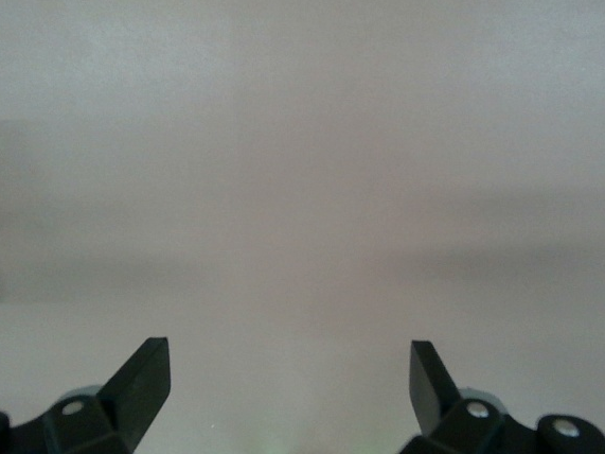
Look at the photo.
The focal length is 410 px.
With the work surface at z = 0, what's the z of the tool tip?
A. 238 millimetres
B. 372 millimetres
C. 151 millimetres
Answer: B.
